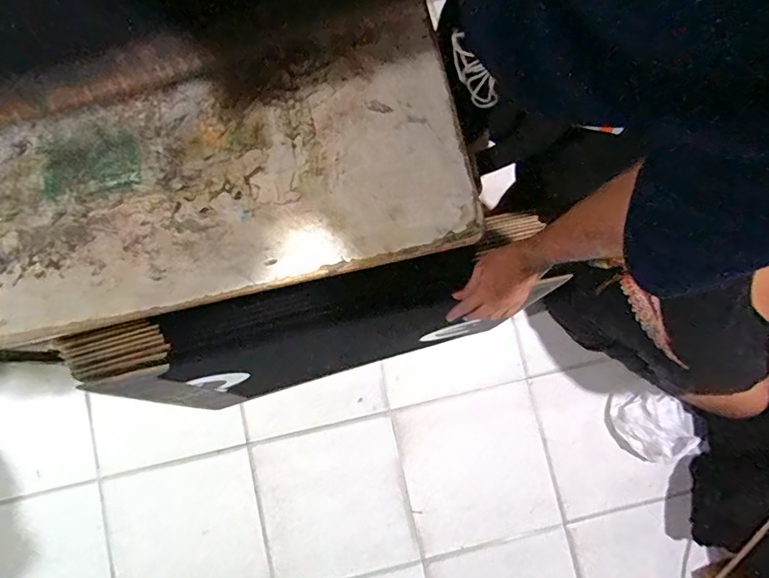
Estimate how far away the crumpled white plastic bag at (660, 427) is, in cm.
122.0
